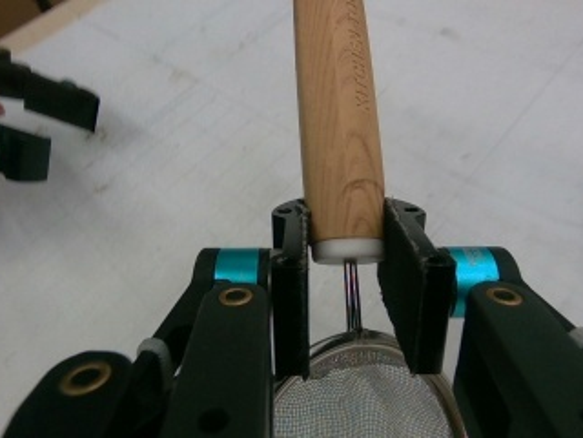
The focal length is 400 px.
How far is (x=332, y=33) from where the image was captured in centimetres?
10.0

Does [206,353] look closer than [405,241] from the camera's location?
Yes

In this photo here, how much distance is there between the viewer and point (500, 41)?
25.1cm

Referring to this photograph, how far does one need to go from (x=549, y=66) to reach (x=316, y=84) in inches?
8.13

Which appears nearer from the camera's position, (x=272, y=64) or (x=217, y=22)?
(x=272, y=64)

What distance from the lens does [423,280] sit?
69mm

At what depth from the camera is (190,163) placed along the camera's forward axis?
0.25 m

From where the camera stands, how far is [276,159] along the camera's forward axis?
23.3 cm

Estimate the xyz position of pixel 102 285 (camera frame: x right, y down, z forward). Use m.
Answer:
(-0.098, 0.034, 0.208)

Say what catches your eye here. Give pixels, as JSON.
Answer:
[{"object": "strainer", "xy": [363, 391]}]

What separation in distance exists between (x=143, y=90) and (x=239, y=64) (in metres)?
0.08

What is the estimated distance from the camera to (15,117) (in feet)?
1.03

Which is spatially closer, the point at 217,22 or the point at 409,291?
the point at 409,291

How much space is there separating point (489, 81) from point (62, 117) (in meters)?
0.25

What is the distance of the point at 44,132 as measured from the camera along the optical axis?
297mm

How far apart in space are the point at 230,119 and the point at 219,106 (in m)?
0.02

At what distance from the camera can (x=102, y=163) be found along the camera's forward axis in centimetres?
26.3

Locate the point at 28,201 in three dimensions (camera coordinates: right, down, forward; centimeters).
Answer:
(-16.8, -1.1, 25.7)
